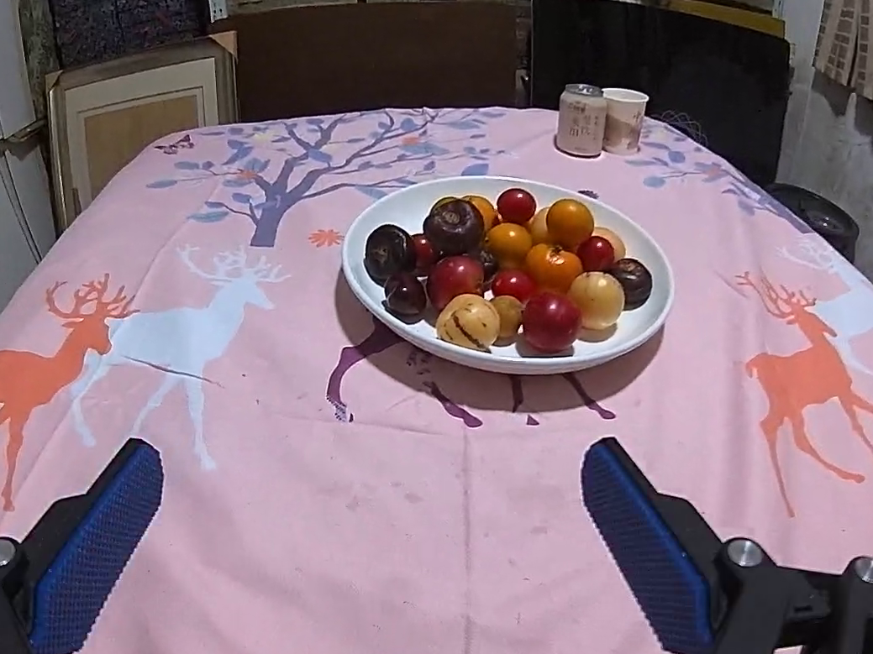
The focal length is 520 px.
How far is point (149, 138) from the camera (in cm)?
140.1
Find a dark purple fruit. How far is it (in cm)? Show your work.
Position in the image: (389, 250)
Endpoints: (364, 262), (410, 241)
Size in pixels = sqrt((410 - 364)**2 + (262 - 241)**2) = 51 px
Actual size ~ 3.9 cm
Depth = focal length * actual size / size in pixels = 520 * 3.9 / 51 = 39.8 cm
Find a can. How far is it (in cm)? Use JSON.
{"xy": [581, 125], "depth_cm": 61.3}
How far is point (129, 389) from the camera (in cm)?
31.6
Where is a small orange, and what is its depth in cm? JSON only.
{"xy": [511, 243], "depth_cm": 38.3}
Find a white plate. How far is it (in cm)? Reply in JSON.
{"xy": [403, 208], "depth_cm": 45.6}
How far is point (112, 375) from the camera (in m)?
0.327
